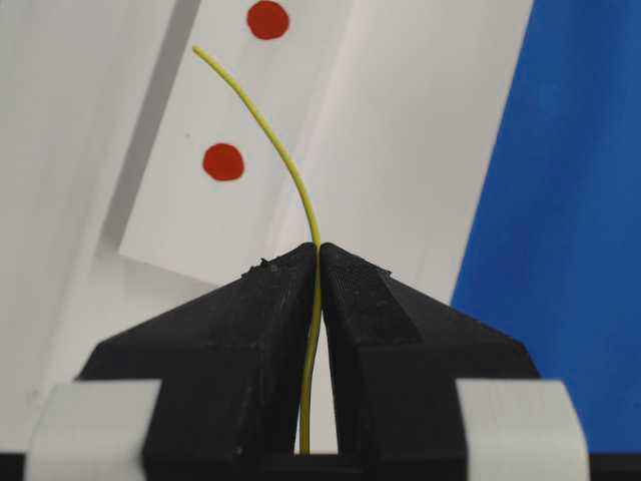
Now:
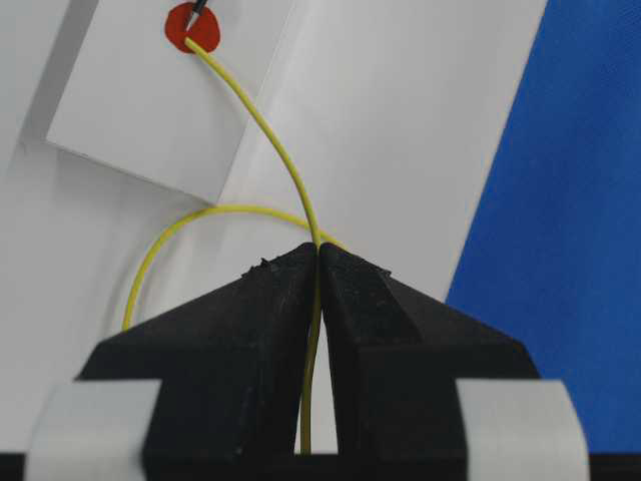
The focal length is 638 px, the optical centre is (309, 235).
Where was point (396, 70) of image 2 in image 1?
[385, 174]
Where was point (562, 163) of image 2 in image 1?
[528, 238]
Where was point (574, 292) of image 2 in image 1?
[546, 342]
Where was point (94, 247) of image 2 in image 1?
hidden
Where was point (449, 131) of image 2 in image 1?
[431, 219]
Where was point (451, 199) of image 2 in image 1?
[436, 274]
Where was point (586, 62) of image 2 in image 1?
[542, 154]
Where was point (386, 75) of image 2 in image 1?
[377, 179]
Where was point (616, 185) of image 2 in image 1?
[575, 252]
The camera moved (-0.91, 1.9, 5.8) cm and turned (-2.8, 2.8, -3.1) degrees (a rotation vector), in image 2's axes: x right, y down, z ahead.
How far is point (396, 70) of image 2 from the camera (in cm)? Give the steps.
In image 1: (385, 174)
Lens distortion: small
Without the rotation = (385, 174) rotated by (2.8, -2.8, 3.1) degrees = (358, 146)
Parallax in y = 146 - 70 = 76 px
Pixels from centre = 146 - 235 = -89 px
Depth = (focal length * move down - pixels from centre * move ahead) / parallax = (638 * 1.9 - (-89) * 5.8) / 76 = (1212.2 - (-516.2)) / 76 = 1728.4 / 76 = 22.7 cm
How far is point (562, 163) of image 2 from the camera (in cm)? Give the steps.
In image 1: (528, 238)
Lens distortion: small
Without the rotation = (528, 238) rotated by (2.8, -2.8, 3.1) degrees = (494, 218)
Parallax in x = 494 - 562 = -68 px
Pixels from centre = 494 - 309 = 185 px
Depth = (focal length * move right - pixels from centre * move ahead) / parallax = (638 * (-0.91) - 185 * 5.8) / (-68) = (-580.58 - 1073) / (-68) = -1653.58 / (-68) = 24.3 cm
